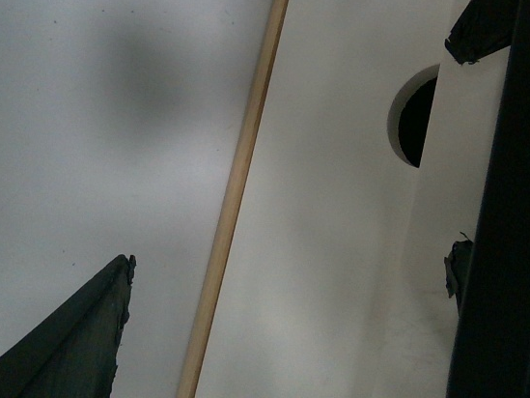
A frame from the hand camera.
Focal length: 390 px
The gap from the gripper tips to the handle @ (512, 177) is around 2.3 inches.
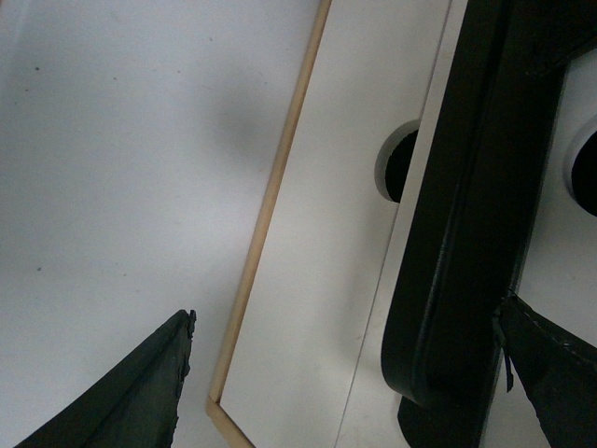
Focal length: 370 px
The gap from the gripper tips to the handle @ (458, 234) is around 1.7 inches.
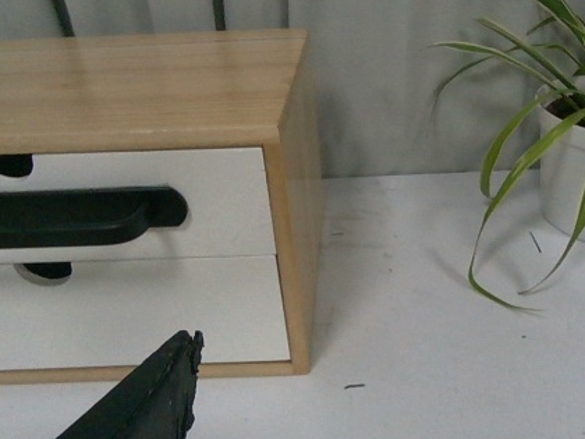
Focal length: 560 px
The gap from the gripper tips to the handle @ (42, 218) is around 11.8 inches.
